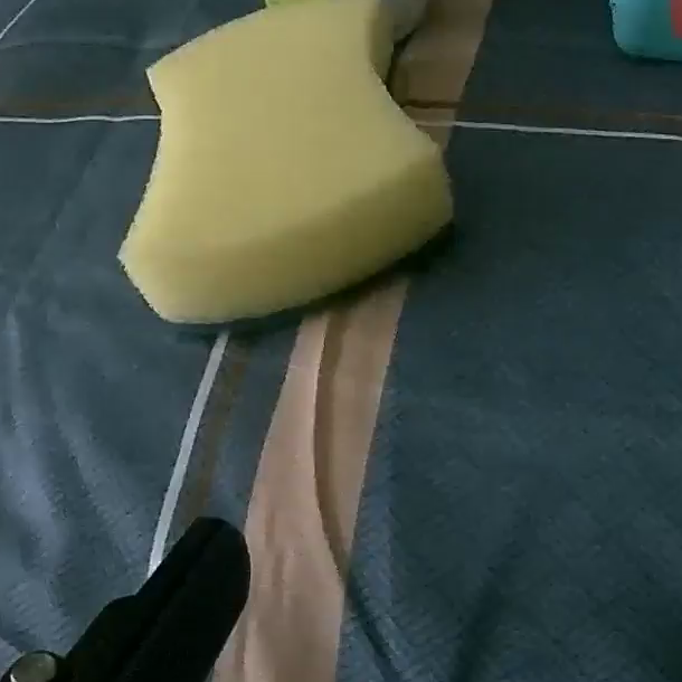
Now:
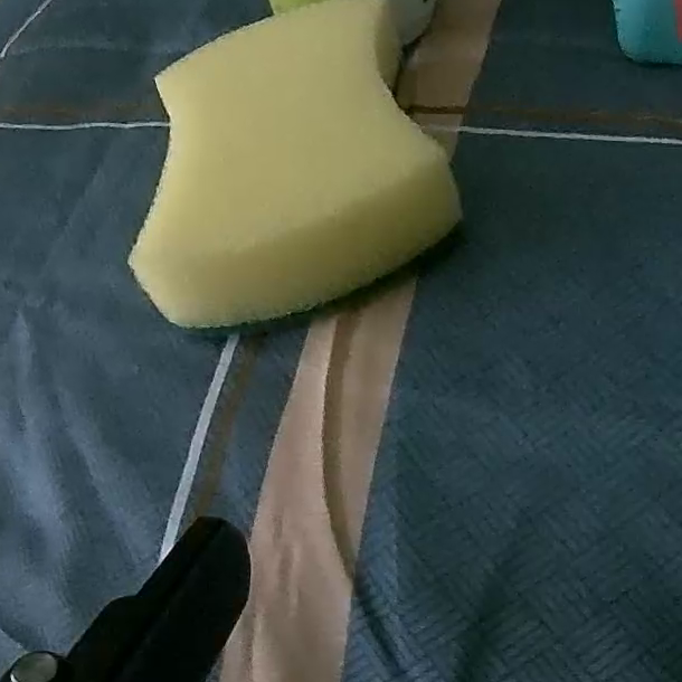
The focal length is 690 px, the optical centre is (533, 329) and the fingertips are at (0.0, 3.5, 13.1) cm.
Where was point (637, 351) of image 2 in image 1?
[633, 351]
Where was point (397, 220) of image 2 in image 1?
[390, 216]
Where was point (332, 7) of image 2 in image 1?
[325, 0]
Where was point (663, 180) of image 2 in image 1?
[659, 177]
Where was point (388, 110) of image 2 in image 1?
[382, 104]
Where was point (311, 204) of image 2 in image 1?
[304, 199]
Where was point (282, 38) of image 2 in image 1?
[275, 31]
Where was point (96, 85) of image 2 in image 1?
[89, 78]
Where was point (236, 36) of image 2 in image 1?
[229, 29]
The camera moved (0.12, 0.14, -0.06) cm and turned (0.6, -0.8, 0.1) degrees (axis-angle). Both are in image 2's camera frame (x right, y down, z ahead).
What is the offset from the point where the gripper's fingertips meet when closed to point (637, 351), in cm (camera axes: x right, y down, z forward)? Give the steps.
In image 1: (633, 351)
Lens distortion: small
Corrected for the turn = (633, 351) rotated by (-0.6, 0.8, -0.1) degrees = (643, 358)
Shift in y = 358 - 351 = 7 px, too small to triangulate
Estimated depth ≈ 14.8 cm
Right of the camera = (x - centre x) · depth / focal length = (637 - 533) · 14.8 / 690 = 2.2 cm
Down from the camera = (y - centre y) · depth / focal length = (351 - 329) · 14.8 / 690 = 0.5 cm
Offset = (right, down, depth) - fingertips = (2.2, 0.5, 14.8) - (0.0, 3.5, 13.1) = (2.2, -3.0, 1.7) cm
Between the fingers? no
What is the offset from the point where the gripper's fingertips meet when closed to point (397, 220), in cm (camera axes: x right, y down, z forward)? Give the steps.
In image 1: (390, 216)
Lens distortion: small
Corrected for the turn = (390, 216) rotated by (-0.6, 0.8, -0.1) degrees = (400, 224)
Shift in y = 224 - 220 = 4 px, too small to triangulate
Estimated depth ≈ 14.6 cm
Right of the camera ≈ -3.0 cm
Down from the camera ≈ -2.4 cm
Offset = (right, down, depth) - fingertips = (-3.0, -2.4, 14.6) - (0.0, 3.5, 13.1) = (-3.0, -5.9, 1.5) cm
Between the fingers? no
